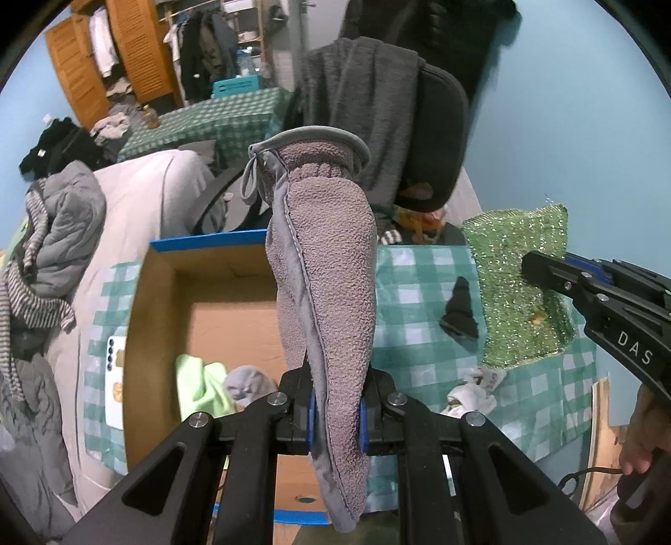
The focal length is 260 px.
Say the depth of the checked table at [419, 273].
Maybe 37.5 centimeters.
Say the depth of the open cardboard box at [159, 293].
Maybe 29.7 centimeters.
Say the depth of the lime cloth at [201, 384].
Maybe 28.2 centimeters.
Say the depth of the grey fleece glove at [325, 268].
Maybe 9.9 centimeters.
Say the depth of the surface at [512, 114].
Maybe 51.0 centimeters.
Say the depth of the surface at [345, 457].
Maybe 7.3 centimeters.
